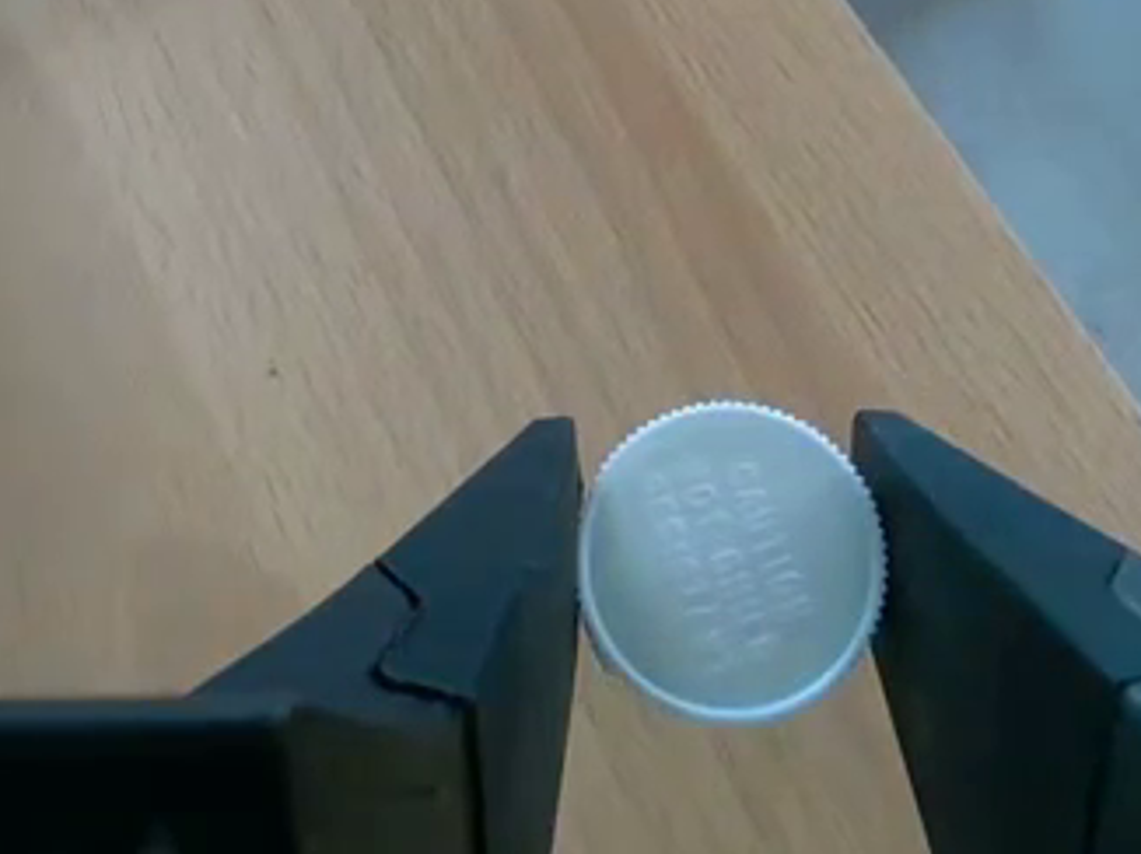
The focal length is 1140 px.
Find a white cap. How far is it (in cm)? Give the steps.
Pixel: (733, 547)
Endpoints: (731, 404), (731, 722)
Span in pixels = 722 - 404 = 318 px
Actual span: about 2.6 cm
Distance from the camera = focal length * actual span / span in pixels = 1140 * 2.6 / 318 = 9.3 cm
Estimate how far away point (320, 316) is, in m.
0.161
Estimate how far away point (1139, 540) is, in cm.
15.4
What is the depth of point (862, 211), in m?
0.169
